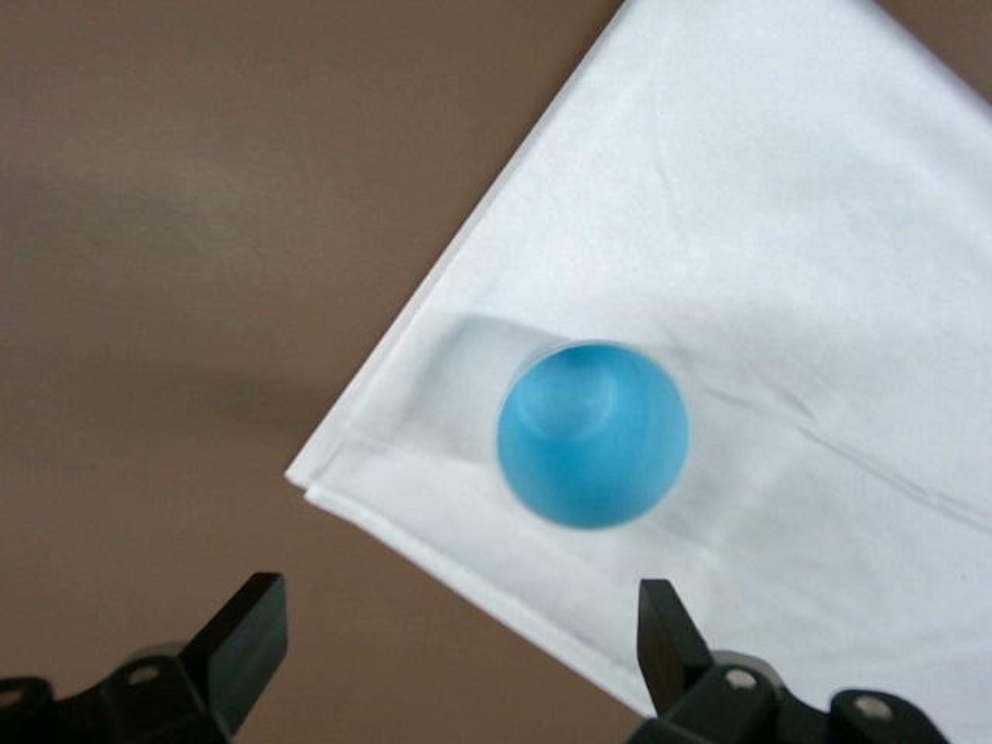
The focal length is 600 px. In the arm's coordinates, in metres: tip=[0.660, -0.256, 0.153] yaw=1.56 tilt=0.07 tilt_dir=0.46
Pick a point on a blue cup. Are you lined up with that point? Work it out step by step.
Blue cup: pixel (592, 437)
Where the gripper would land: (471, 452)
Offset right in the picture ~ 0.063 m
Offset up in the picture ~ 0.008 m
Picture right, in the arm's axes = (cos(yaw), sin(yaw)) = (cos(1.56), sin(1.56)) = (0.011, 1.000)
Picture up, in the arm's axes = (-sin(yaw), cos(yaw)) = (-1.000, 0.011)
Move = offset right * picture right + offset up * picture up = 0.063 * (0.011, 1.000) + 0.008 * (-1.000, 0.011) = (-0.007, 0.063) m
Goal = tip + move = (0.660, -0.256) + (-0.007, 0.063) = (0.653, -0.193) m
Distance to move = sqrt((-0.007)**2 + 0.063**2) = 0.063 m
Lined up (within 0.02 m)? 0.063 >= 0.02, so no
